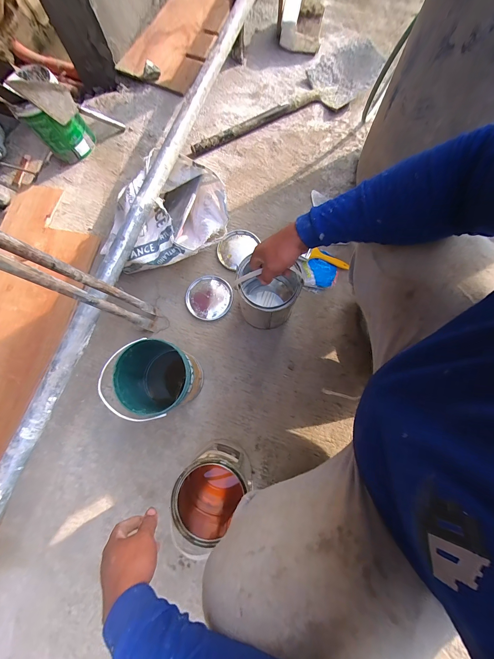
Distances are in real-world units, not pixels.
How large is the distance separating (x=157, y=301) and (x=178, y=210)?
28.8 centimetres

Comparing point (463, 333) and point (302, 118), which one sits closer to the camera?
point (463, 333)

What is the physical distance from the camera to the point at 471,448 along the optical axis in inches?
7.09

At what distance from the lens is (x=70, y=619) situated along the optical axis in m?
0.665

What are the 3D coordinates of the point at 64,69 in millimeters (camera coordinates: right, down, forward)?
(-922, -1313, 1299)

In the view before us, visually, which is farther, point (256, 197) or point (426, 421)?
point (256, 197)

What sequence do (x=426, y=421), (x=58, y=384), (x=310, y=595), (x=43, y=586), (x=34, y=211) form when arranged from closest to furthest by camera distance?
(x=426, y=421)
(x=310, y=595)
(x=58, y=384)
(x=43, y=586)
(x=34, y=211)

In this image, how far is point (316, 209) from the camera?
40.8cm

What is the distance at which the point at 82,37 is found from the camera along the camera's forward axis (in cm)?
90.2

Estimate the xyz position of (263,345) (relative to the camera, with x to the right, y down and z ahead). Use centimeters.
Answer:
(5.1, 5.0, 78.6)

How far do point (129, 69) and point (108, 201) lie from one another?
0.517 metres

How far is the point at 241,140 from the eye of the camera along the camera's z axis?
93.9 centimetres

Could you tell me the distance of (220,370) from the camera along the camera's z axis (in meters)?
0.779

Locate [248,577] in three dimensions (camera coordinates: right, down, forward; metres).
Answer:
(0.002, 0.275, 0.285)

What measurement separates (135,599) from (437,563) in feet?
1.050

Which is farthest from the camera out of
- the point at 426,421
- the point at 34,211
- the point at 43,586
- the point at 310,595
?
the point at 34,211

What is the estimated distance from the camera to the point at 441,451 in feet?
0.653

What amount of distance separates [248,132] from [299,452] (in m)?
1.096

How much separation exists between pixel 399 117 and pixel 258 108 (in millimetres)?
583

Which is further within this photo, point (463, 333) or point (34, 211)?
point (34, 211)

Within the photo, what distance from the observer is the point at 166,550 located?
2.225 feet

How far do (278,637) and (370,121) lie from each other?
4.465 ft

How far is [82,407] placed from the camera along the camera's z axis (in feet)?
2.527
